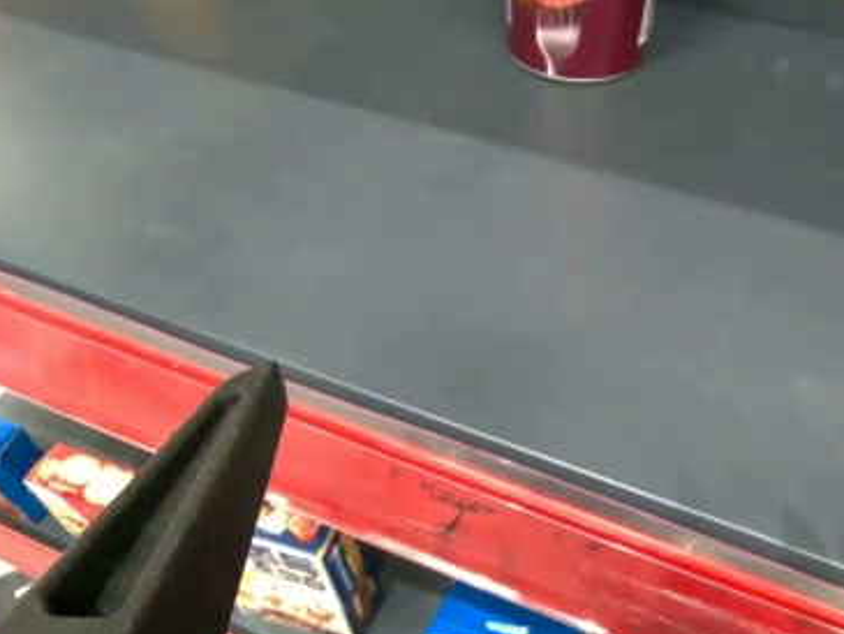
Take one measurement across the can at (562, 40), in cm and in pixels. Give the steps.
Real span ≈ 6.5 cm
Endpoints: (507, 40), (646, 40)
Span in the image = 646 − 507 = 139 px
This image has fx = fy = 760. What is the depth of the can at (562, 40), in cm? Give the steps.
Depth = focal length × real span / span in the image = 760 × 6.5 / 139 = 35.5 cm
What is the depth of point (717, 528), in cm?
22.7
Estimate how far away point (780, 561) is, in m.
0.223
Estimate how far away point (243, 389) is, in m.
0.111
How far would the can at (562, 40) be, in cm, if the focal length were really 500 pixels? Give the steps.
Depth = focal length × real span / span in the image = 500 × 6.5 / 139 = 23.4 cm
